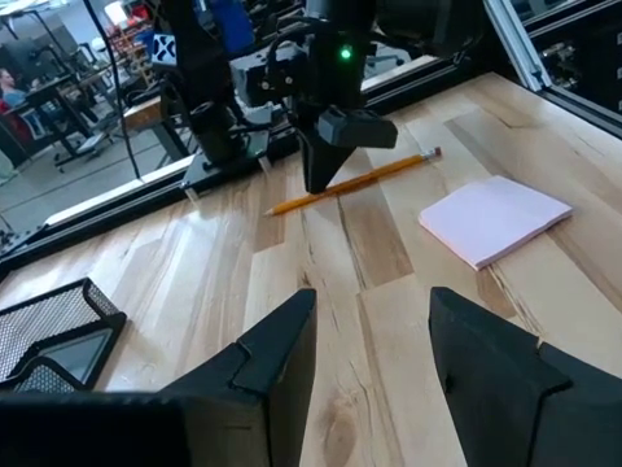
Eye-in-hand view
Relative to the camera, is the point at 328,33 nearer than the point at 439,314? Reply YES or NO.
Answer: NO
Relative to the camera, is the point at 338,266 nearer than the point at 58,304? Reply YES or NO.
Answer: YES
Relative to the camera, is the point at 458,384 nearer than the point at 502,151? Reply YES or NO.
Answer: YES
What is the depth value of the point at 224,240? Reply in plain English.
Answer: The camera is separated from the point at 224,240 by 45.1 centimeters.
Judging from the image, how far is the point at 58,304 from the point at 328,33? Reply in plain English.
Answer: The Euclidean distance from the point at 58,304 to the point at 328,33 measures 33.3 centimeters.
